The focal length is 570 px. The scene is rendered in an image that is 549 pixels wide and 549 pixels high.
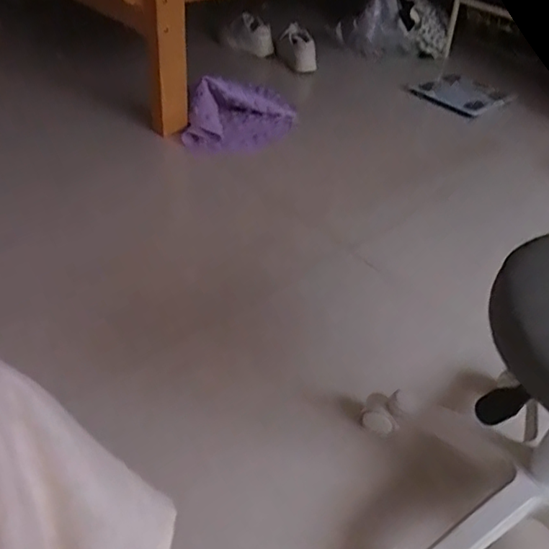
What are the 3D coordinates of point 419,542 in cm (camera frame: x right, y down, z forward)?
(17.9, 33.0, 69.5)

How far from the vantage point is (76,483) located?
1.296ft

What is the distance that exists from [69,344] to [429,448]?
1.948 ft

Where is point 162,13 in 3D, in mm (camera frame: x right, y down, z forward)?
(-248, -578, 1250)

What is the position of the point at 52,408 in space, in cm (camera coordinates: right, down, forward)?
(-14.6, 8.8, 37.2)

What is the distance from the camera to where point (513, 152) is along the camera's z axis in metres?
1.519

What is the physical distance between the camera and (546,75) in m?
1.781

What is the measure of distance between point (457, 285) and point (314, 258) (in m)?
0.302

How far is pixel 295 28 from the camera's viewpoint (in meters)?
1.732

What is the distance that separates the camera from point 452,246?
1.264 metres

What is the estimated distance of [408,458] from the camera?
0.773 meters

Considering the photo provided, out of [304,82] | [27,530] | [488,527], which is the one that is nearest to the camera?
[27,530]

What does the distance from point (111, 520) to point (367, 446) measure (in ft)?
1.535

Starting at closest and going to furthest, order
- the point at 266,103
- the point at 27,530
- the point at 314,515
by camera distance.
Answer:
the point at 27,530 → the point at 314,515 → the point at 266,103

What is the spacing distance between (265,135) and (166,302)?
2.067 ft

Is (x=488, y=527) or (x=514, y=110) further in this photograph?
(x=514, y=110)

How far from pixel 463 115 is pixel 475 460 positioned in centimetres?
121.0

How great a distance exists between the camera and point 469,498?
70.0 cm

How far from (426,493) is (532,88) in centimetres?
150.2

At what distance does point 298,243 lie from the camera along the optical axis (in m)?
1.159

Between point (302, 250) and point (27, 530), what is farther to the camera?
point (302, 250)

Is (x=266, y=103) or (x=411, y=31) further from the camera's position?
(x=411, y=31)

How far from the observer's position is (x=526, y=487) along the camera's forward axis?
656mm
